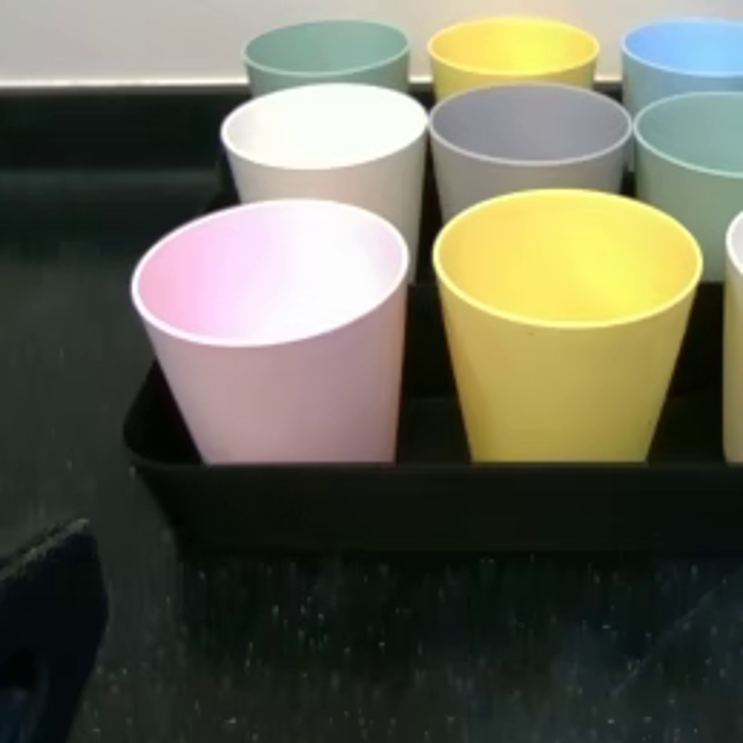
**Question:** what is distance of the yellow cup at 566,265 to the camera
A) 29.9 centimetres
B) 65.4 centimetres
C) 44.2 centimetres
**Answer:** A

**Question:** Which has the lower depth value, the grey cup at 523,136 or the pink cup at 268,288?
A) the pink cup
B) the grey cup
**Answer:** A

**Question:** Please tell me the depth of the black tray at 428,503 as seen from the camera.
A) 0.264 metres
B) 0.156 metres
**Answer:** A

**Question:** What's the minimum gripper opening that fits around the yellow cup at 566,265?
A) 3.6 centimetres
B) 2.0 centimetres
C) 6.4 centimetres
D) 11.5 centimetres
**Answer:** C

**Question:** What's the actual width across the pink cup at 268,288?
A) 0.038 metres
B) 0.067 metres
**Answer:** B

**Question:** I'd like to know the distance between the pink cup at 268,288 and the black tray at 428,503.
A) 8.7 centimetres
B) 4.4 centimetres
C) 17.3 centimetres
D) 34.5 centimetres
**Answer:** A

